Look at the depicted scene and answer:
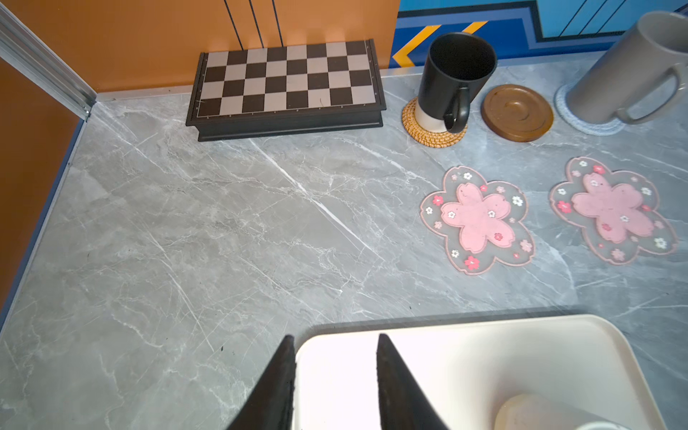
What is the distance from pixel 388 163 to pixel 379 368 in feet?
1.10

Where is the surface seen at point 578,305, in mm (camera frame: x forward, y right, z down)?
(300, 303, 110)

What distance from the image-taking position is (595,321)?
285 mm

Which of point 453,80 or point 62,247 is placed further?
point 62,247

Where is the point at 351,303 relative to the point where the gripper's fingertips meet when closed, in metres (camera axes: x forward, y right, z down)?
(0.215, 0.021, 0.060)

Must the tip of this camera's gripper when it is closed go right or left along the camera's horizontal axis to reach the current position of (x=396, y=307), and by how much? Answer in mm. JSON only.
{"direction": "right", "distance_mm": 79}

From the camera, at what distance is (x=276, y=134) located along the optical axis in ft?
1.35

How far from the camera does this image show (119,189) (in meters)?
0.38

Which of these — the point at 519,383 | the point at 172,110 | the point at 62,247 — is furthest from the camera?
the point at 172,110

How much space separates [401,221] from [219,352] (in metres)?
0.28

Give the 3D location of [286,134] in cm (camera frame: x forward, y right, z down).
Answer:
(41.1, -8.3, -12.1)

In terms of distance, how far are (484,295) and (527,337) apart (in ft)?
0.19

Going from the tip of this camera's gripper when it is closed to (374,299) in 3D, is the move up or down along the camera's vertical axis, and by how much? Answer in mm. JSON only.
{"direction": "down", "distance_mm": 56}

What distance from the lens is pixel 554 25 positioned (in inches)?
17.49

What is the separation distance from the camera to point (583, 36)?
1.523ft

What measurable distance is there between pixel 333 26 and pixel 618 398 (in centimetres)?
60.0

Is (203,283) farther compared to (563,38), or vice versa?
(563,38)

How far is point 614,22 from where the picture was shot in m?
0.45

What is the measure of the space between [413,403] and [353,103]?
15.08 inches

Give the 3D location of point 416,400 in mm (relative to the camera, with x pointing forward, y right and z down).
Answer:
(63, 21, 46)

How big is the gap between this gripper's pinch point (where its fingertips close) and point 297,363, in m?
0.22

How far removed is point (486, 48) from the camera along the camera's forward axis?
1.057ft

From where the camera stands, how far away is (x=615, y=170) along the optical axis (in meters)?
0.37

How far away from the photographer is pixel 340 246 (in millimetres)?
338

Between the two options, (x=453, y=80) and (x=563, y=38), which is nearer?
(x=453, y=80)

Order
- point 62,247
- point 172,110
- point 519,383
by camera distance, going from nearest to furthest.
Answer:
point 519,383
point 62,247
point 172,110

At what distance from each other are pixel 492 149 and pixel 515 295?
21.1cm
